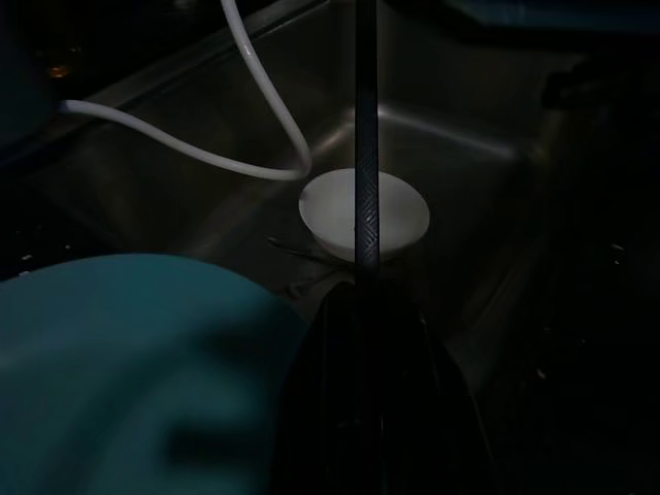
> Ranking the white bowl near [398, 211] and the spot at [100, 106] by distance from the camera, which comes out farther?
The white bowl near [398, 211]
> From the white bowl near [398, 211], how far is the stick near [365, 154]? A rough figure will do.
43 centimetres
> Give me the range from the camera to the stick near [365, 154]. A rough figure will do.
10 centimetres
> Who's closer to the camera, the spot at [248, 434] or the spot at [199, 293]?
The spot at [248, 434]
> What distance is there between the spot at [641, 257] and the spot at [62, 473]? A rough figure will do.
25 centimetres
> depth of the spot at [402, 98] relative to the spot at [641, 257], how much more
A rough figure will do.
43 centimetres
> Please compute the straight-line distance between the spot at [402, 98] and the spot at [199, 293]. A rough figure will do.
53 centimetres
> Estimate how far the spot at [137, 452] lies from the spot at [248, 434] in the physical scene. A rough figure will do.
4 centimetres
